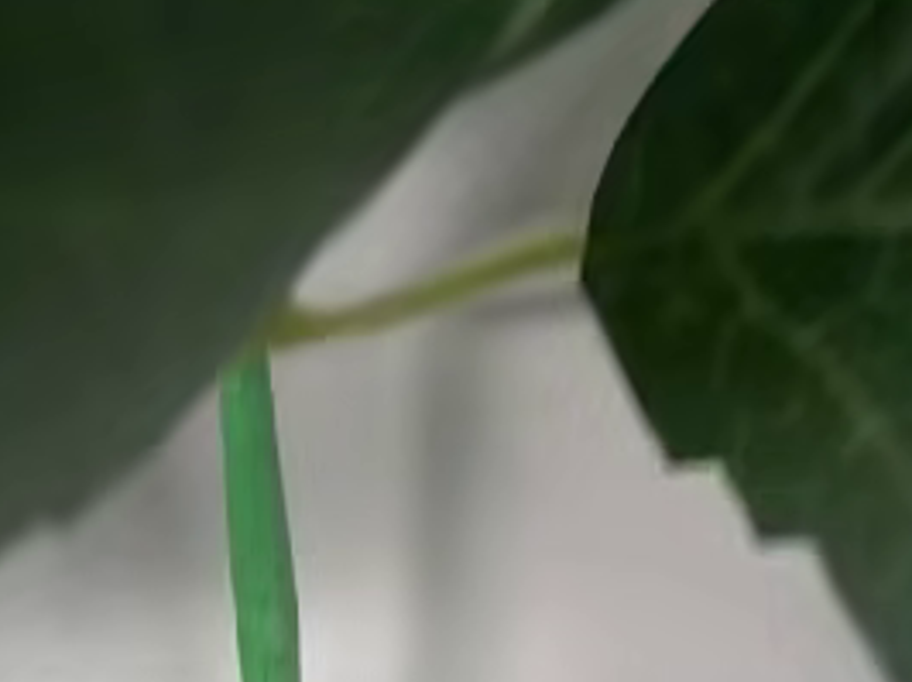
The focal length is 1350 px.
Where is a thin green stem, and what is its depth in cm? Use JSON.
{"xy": [543, 251], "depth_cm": 9.6}
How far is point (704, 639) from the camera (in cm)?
10.5
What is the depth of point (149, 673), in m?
0.116
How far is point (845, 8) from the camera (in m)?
0.078
